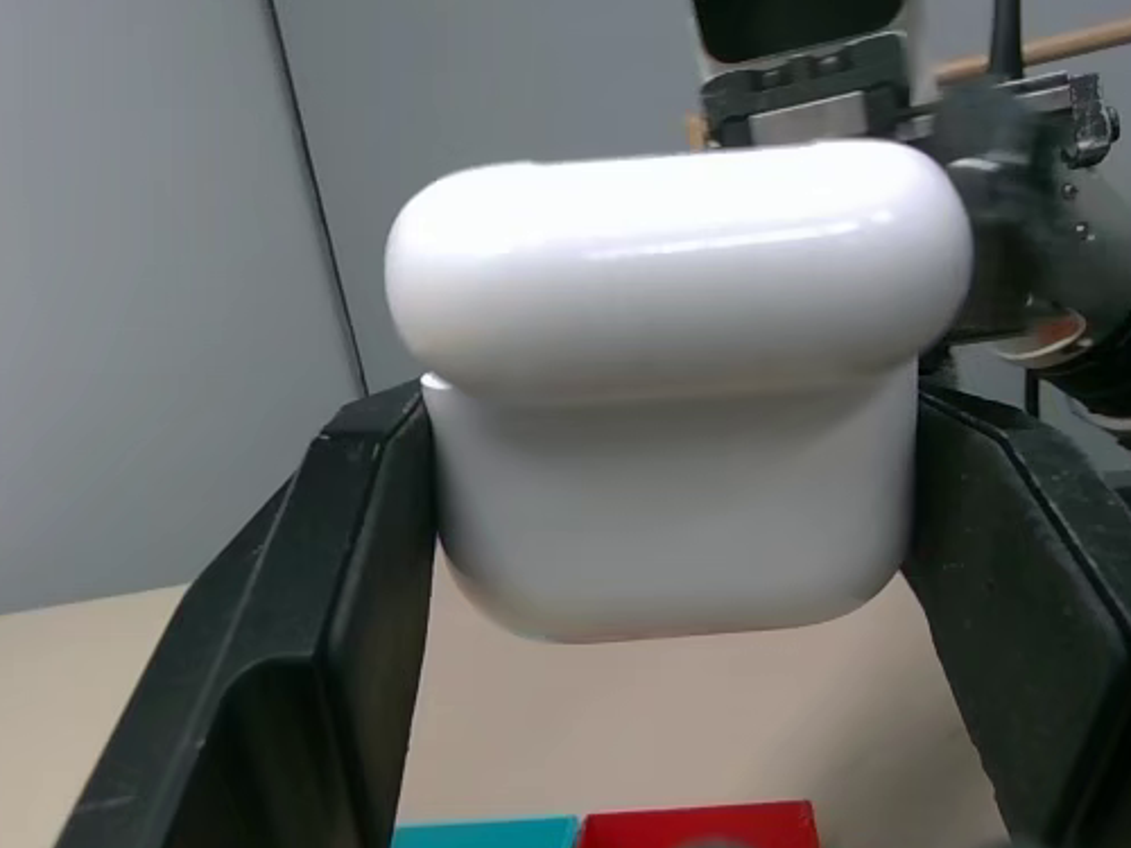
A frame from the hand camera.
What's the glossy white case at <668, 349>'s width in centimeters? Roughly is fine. Somewhere near 5 cm.
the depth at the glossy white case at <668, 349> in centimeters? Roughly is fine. Around 7 cm.
